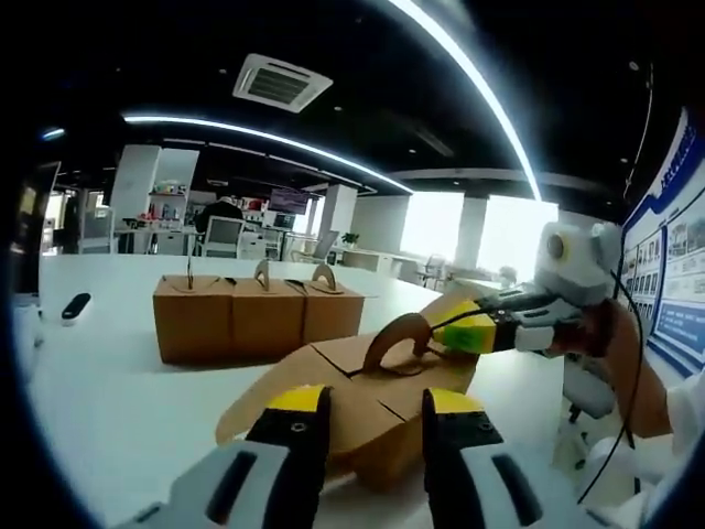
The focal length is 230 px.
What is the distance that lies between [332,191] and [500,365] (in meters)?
5.860

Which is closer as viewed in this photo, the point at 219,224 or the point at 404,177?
the point at 219,224

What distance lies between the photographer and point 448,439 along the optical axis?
67 millimetres

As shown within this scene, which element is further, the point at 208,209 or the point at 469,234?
the point at 469,234

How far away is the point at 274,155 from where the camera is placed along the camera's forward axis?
13.509 ft

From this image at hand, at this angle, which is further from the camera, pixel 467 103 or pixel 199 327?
pixel 467 103

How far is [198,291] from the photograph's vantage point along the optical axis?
0.669ft

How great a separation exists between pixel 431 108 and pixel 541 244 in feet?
9.664

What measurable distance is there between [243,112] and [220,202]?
1.669 m

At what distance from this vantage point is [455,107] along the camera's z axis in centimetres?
202.6

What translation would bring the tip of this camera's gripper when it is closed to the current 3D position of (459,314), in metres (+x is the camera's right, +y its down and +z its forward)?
(0.077, -0.025, 0.056)

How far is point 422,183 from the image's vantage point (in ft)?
15.620

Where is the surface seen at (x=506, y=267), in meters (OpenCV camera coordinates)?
(1.885, -0.221, 2.817)

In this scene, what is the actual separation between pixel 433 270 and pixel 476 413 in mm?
4682

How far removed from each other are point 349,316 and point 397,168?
15.923ft

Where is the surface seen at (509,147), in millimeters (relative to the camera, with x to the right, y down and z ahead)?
(2032, -1978, 2499)

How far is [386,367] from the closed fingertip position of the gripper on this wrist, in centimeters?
2.4

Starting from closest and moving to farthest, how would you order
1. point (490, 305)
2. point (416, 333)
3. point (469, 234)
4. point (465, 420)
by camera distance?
point (465, 420), point (416, 333), point (490, 305), point (469, 234)

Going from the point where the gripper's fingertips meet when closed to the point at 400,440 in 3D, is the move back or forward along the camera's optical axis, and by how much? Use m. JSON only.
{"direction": "back", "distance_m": 0.025}

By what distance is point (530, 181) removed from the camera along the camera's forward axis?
8.759ft

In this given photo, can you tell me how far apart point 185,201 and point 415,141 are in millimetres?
3734

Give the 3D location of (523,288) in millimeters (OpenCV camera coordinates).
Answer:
(155, 5, 198)

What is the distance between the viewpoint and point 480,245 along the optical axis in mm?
4157

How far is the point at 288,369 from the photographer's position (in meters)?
0.134

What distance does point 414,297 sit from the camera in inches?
33.18

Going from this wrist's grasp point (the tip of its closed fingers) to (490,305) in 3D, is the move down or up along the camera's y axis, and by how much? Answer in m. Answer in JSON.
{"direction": "up", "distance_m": 0.030}

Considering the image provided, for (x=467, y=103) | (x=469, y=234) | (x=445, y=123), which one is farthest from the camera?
(x=469, y=234)
